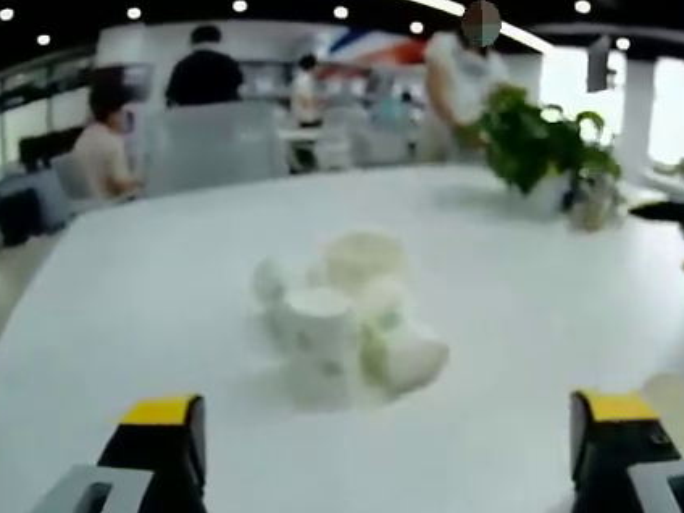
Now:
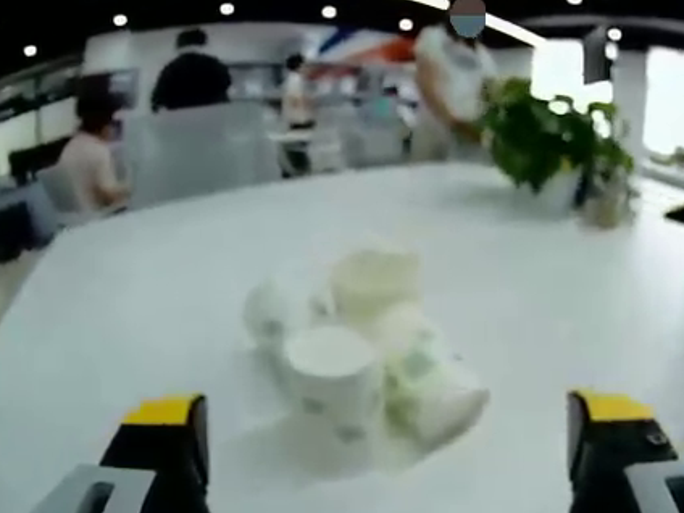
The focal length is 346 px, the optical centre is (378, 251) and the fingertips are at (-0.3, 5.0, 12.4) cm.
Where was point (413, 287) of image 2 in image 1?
[407, 277]
